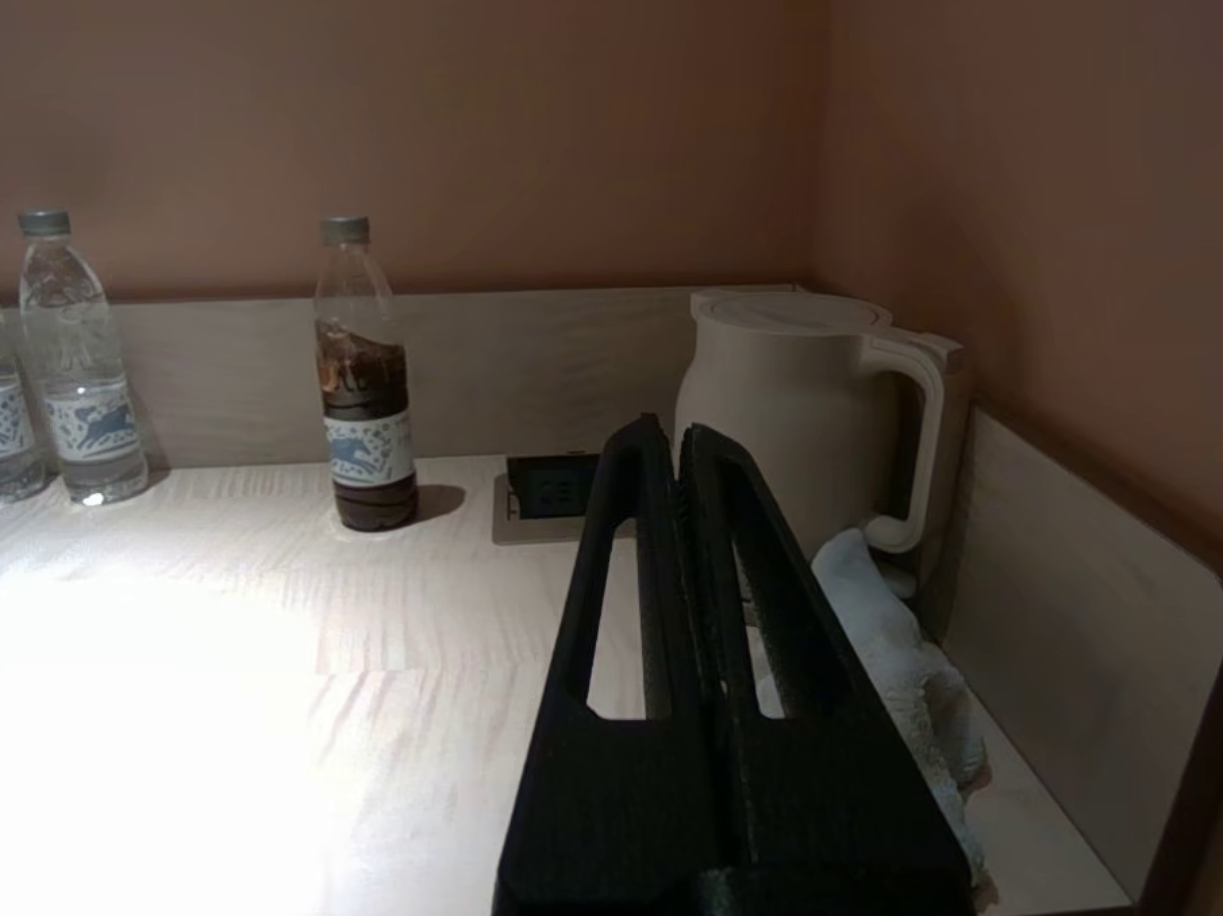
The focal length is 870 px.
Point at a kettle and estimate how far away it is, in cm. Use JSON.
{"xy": [799, 353], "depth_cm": 47.9}
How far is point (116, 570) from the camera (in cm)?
61.6
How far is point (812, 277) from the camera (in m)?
0.76
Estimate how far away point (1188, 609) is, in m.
0.32
